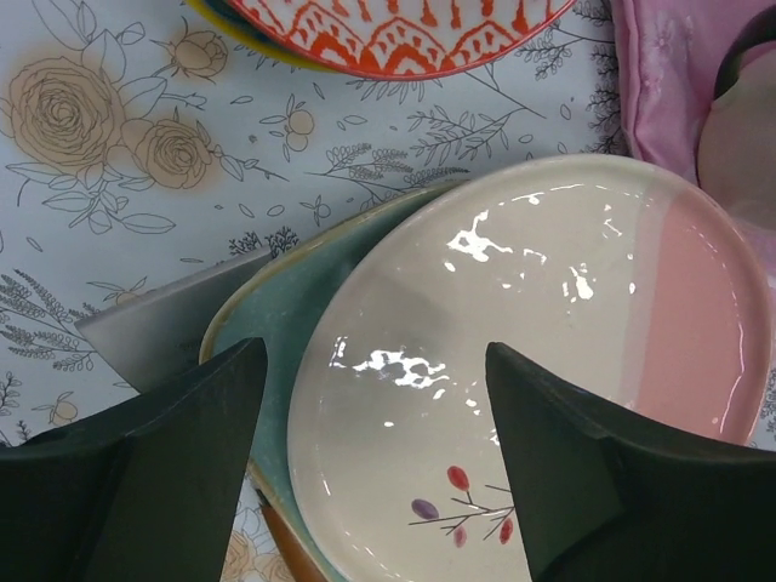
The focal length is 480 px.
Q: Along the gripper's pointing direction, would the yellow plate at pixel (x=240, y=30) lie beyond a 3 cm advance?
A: Yes.
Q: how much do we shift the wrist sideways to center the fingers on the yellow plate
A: 3.4 cm left, more or less.
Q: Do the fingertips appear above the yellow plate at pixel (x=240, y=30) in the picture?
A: No.
